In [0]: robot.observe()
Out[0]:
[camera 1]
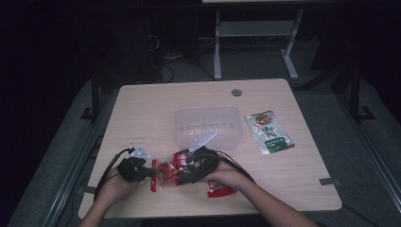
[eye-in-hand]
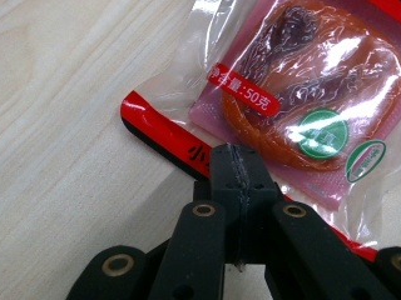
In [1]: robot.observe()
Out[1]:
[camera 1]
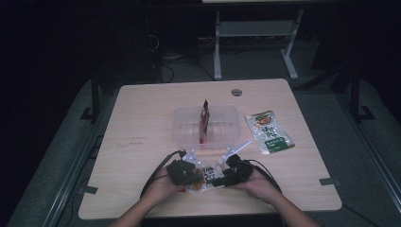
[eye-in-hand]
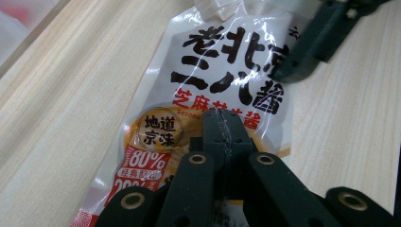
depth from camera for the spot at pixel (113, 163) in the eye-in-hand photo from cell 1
10.3 centimetres.
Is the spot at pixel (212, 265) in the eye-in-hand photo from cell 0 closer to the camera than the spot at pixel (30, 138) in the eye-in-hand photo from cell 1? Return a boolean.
True
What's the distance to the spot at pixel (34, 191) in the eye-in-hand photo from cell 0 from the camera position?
11.2 centimetres.
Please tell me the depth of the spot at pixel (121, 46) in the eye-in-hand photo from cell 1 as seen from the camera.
12.2 centimetres.
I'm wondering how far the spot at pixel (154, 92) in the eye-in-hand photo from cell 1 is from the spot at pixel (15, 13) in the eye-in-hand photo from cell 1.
7.4 centimetres.
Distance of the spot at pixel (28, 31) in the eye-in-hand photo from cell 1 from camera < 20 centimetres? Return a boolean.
True
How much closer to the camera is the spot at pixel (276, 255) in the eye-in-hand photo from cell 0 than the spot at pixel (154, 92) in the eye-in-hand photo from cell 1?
4.1 centimetres.
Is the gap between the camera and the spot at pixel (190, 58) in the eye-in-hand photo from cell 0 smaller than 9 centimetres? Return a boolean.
False
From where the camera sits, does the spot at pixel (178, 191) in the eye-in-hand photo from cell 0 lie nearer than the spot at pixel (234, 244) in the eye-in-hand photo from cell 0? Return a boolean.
False
